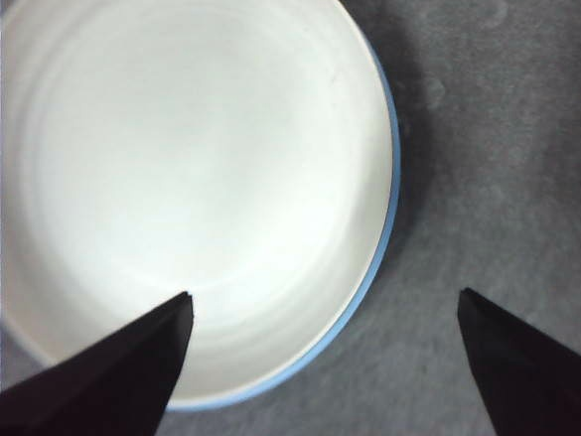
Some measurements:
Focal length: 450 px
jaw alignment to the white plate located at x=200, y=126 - left 2.5 inches, then up 1.0 inches
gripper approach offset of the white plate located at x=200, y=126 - 4.5 inches
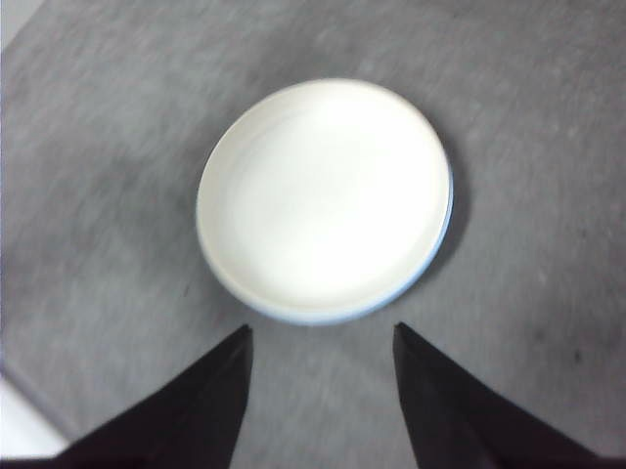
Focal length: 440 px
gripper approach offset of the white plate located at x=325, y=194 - 10.0 inches
